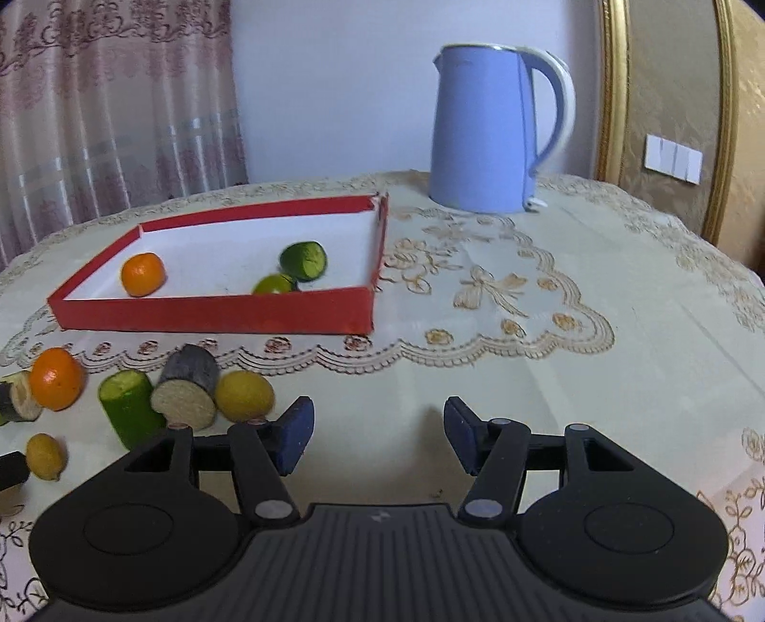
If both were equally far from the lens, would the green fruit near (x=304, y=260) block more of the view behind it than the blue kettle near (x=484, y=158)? no
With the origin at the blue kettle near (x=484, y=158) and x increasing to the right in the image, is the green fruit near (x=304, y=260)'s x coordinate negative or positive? negative
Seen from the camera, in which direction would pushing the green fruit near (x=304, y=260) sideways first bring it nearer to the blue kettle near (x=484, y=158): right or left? right
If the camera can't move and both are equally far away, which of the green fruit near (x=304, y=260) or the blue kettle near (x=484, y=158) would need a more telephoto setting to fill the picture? the green fruit
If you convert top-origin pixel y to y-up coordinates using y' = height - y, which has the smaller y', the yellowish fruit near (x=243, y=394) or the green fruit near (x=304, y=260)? the yellowish fruit
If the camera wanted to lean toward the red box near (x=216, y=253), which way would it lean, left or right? left
